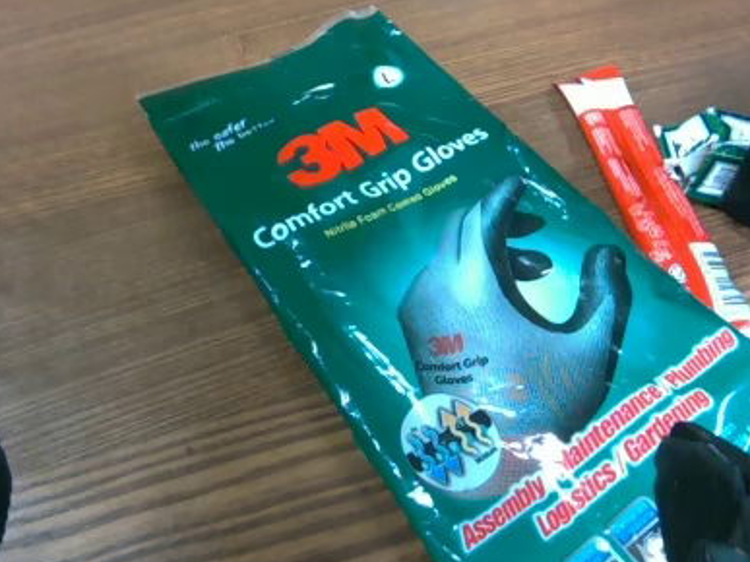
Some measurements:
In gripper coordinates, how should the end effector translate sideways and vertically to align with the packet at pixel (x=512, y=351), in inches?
It's 2.4 inches right and 2.3 inches down in the gripper's frame.
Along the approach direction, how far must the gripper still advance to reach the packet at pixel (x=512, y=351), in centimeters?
10.7 centimeters ahead.
